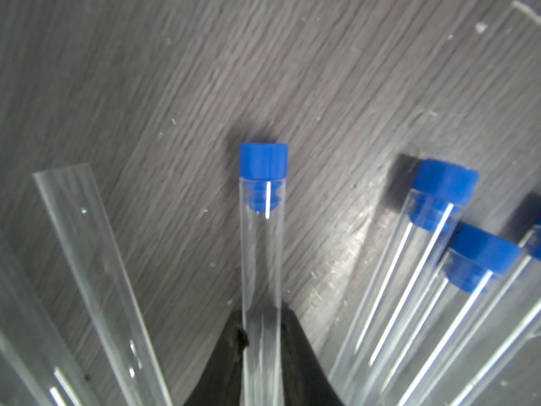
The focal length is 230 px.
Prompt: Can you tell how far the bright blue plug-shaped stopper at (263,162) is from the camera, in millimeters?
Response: Close to 70 mm.

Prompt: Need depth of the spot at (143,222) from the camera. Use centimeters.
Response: Somewhere near 8 cm.

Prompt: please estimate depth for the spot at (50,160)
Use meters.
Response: The spot at (50,160) sits about 0.08 m away.

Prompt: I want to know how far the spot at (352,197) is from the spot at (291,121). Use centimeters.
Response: Around 3 cm, point to point.

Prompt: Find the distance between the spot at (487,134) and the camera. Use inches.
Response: Close to 3 in.

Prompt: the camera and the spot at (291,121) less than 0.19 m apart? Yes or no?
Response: Yes

